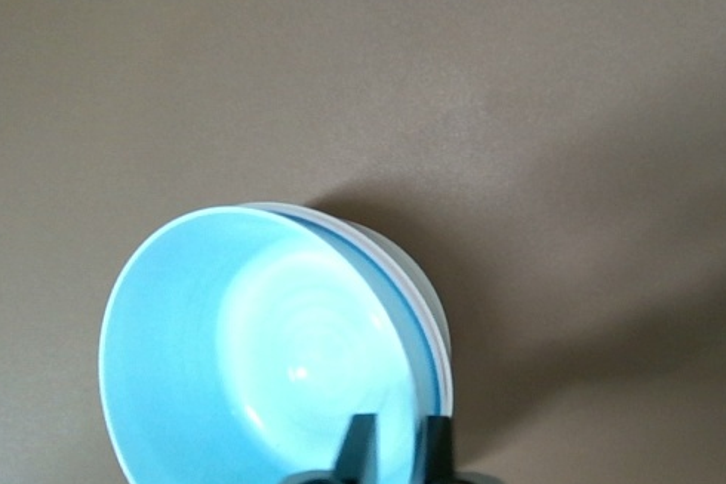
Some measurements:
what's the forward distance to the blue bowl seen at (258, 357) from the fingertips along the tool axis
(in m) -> Moving straight along its axis, the tool tip reaches the level of the blue bowl seen at (258, 357) after 0.057 m.
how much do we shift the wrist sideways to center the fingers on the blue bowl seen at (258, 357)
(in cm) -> The side-to-side move that centers the gripper on the blue bowl seen at (258, 357) is 5.8 cm left.
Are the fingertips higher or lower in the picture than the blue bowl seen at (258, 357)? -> The fingertips are lower in the picture.
